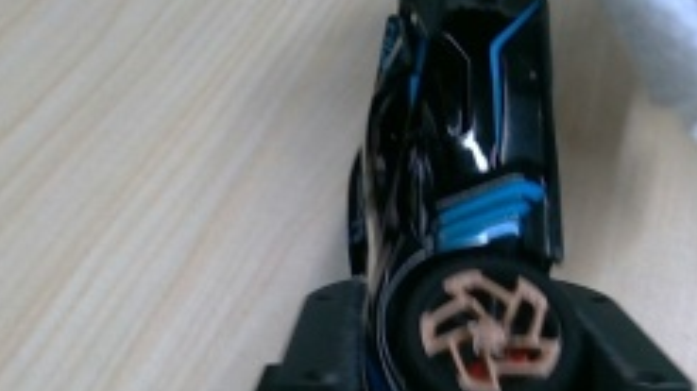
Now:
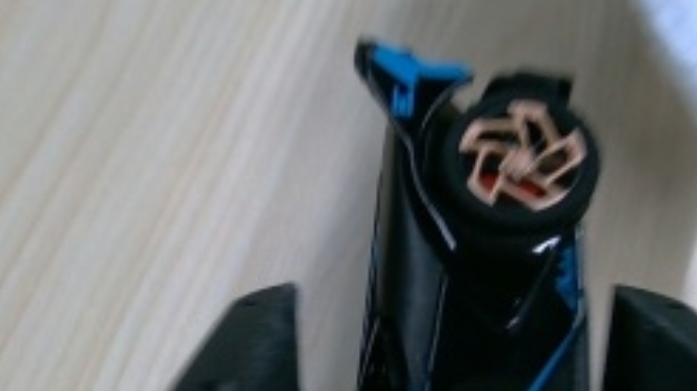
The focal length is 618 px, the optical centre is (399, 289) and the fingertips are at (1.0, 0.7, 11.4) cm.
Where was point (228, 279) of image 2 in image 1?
[197, 223]
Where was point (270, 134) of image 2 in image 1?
[251, 113]
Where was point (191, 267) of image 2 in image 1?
[163, 212]
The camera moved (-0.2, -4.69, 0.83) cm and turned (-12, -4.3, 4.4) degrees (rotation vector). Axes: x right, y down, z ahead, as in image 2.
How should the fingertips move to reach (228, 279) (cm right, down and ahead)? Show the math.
Same point in image 1: (197, 223)
Lens distortion: small
Corrected for the turn = (197, 223) rotated by (12, 4.3, -4.4) degrees = (230, 105)
Shift in y = 105 − 279 = -174 px
Pixels from centre = 105 − 289 = -184 px
Depth = (focal length × move down − pixels from centre × move ahead) / shift = (618 × (-4.69) − (-184) × 0.83) / (-174) = (-2898.42 − (-152.72)) / (-174) = -2745.7 / (-174) = 15.8 cm
Right of the camera = (x − centre x) × depth / focal length = (228 − 399) × 15.8 / 618 = -4.4 cm
Down from the camera = (y − centre y) × depth / focal length = (279 − 289) × 15.8 / 618 = -0.3 cm
Offset = (right, down, depth) − fingertips = (-4.4, -0.3, 15.8) − (1.0, 0.7, 11.4) = (-5.4, -1.0, 4.4) cm
Between the fingers? no
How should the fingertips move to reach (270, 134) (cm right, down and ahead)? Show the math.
Same point in image 1: (251, 113)
Lens distortion: small
Corrected for the turn = (251, 113) rotated by (12, 4.3, -4.4) degrees = (270, -22)
Shift in y = -22 − 134 = -156 px
Pixels from centre = -22 − 289 = -311 px
Depth = (focal length × move down − pixels from centre × move ahead) / shift = (618 × (-4.69) − (-311) × 0.83) / (-156) = (-2898.42 − (-258.13)) / (-156) = -2640.29 / (-156) = 16.9 cm
Right of the camera = (x − centre x) × depth / focal length = (270 − 399) × 16.9 / 618 = -3.5 cm
Down from the camera = (y − centre y) × depth / focal length = (134 − 289) × 16.9 / 618 = -4.2 cm
Offset = (right, down, depth) − fingertips = (-3.5, -4.2, 16.9) − (1.0, 0.7, 11.4) = (-4.5, -4.9, 5.5) cm
Between the fingers? no
